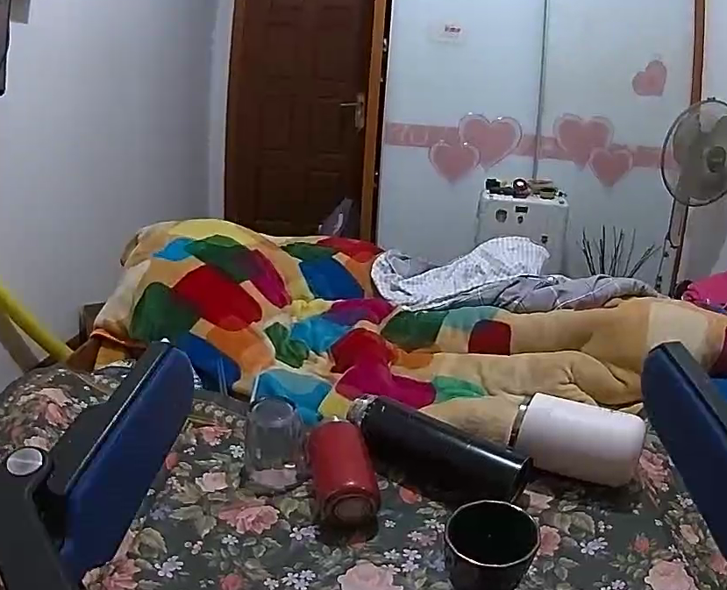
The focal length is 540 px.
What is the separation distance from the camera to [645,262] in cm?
211.6

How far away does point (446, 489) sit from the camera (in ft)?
1.799

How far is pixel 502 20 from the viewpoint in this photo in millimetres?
2087

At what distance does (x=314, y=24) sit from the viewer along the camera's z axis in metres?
2.727

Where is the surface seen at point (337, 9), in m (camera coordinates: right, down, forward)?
(-0.172, -1.563, 2.684)

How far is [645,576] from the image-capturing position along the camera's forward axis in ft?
1.324

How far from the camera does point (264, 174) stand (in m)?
3.049

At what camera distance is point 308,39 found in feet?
9.058

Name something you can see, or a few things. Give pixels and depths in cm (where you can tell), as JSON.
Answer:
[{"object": "small dark cup", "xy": [492, 550], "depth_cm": 41.2}, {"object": "clear glass", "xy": [273, 445]}, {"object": "colourful patchwork blanket", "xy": [382, 323]}, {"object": "red bottle", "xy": [340, 472], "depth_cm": 49.6}, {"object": "black flask", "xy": [444, 450], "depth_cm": 53.3}, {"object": "white flask", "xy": [584, 437], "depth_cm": 51.4}]

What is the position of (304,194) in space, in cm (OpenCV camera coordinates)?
(-34.1, -57.2, 305.5)

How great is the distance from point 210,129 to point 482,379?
2567 mm

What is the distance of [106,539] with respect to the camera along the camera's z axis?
0.084 m

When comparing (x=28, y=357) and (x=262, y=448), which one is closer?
(x=262, y=448)

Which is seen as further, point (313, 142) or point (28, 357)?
point (313, 142)

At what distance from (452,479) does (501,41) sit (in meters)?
2.118

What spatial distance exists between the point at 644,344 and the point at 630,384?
7.4 centimetres

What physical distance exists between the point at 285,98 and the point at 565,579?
2886 mm

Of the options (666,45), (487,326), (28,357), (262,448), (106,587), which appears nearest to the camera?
(106,587)
